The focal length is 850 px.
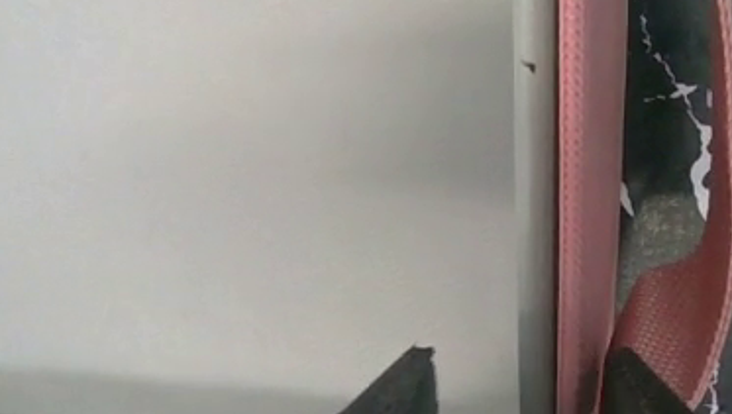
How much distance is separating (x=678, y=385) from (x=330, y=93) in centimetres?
10.3

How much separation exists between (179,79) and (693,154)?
0.122 m

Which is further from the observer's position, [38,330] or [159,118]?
[38,330]

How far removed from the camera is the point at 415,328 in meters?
0.219

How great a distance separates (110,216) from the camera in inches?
9.32

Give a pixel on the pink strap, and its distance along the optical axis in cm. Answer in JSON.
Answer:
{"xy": [699, 267], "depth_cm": 17.6}

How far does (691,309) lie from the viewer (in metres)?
0.161

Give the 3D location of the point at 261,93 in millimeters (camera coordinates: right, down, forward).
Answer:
(-23, -26, 208)

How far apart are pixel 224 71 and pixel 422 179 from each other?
5.2 centimetres

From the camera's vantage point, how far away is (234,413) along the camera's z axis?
0.249m

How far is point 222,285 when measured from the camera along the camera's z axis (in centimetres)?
23.4

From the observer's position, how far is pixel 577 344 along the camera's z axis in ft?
0.399

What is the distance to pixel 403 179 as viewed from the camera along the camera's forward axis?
20.5cm

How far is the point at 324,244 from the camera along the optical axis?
0.717 feet

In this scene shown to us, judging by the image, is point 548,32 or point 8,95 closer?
point 548,32

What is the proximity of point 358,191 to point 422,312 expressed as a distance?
35mm

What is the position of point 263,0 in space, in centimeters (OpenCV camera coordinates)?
(-2.1, -4.6, 19.9)
